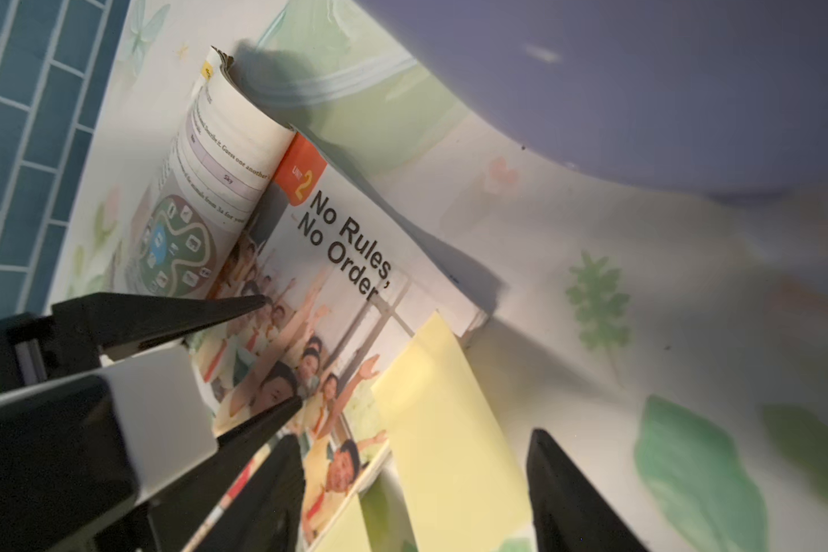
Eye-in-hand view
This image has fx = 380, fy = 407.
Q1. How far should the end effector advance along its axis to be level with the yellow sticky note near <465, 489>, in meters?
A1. 0.029 m from the fingertips.

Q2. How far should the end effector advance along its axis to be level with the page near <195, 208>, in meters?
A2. 0.159 m from the fingertips.

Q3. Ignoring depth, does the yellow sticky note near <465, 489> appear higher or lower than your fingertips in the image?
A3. The yellow sticky note near <465, 489> is lower in the image.

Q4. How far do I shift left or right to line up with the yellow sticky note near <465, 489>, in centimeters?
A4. Something like 2.3 cm right.

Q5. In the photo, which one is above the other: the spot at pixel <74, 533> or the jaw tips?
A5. The jaw tips appear above the spot at pixel <74, 533> in the photo.

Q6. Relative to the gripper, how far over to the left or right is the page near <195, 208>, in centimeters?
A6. Should be 13.4 cm left.

